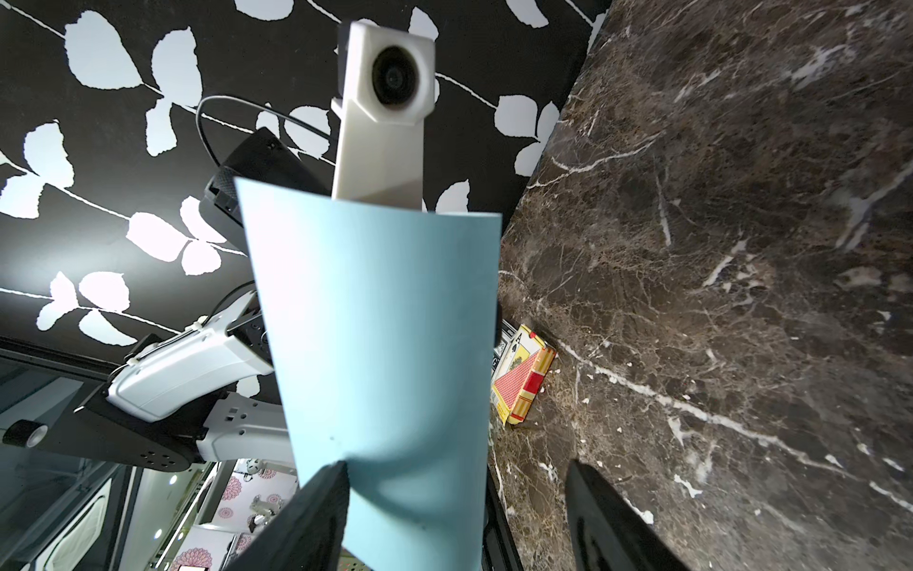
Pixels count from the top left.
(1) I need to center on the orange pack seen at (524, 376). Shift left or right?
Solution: Hmm, right.
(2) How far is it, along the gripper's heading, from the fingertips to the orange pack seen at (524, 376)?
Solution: Around 24.8 centimeters to go.
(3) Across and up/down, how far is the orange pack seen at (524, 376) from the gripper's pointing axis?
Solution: Shift 8.7 centimeters to the right and 17.3 centimeters down.
